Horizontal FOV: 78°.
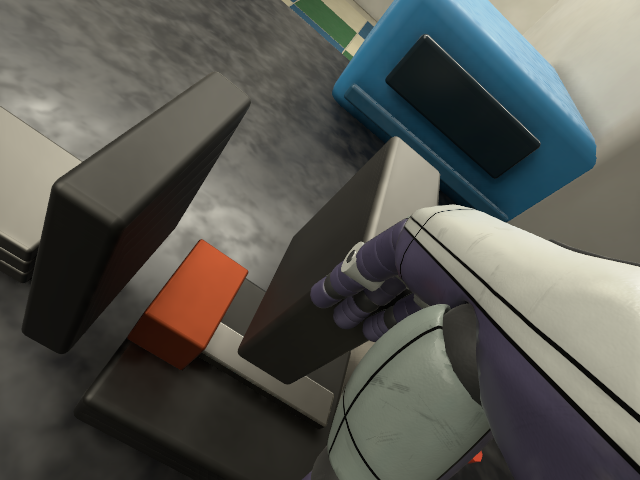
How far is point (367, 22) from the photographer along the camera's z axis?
4509 millimetres

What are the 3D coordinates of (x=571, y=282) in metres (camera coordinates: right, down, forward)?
(0.041, 0.007, 0.064)

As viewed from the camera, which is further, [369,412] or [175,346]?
[175,346]

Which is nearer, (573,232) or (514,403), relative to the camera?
(514,403)

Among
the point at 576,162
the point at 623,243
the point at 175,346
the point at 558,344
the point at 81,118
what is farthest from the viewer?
the point at 623,243

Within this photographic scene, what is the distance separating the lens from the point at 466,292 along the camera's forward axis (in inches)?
3.27

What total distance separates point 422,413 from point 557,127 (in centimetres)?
102.3

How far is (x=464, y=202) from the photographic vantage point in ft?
3.566

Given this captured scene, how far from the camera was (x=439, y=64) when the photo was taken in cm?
84.7

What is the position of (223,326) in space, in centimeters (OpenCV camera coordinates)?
(-10.0, 9.0, 41.1)

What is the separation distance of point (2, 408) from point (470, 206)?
3.424 ft

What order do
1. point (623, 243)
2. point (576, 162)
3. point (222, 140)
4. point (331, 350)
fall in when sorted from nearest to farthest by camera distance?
point (331, 350) < point (222, 140) < point (576, 162) < point (623, 243)

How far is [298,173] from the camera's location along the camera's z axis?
75.4cm

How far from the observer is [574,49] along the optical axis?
4.212 feet

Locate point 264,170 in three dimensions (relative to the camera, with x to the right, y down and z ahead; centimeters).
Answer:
(-9.8, -12.3, 70.1)

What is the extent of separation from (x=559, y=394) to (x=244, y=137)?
715mm

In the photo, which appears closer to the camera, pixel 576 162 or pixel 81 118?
pixel 81 118

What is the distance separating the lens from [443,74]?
2.812ft

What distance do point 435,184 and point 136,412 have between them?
0.309m

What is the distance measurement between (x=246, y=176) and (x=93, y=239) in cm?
46.7

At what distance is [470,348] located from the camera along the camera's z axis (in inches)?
2.98

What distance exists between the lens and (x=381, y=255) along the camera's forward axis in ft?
0.481

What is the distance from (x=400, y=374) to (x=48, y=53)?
2.276 feet
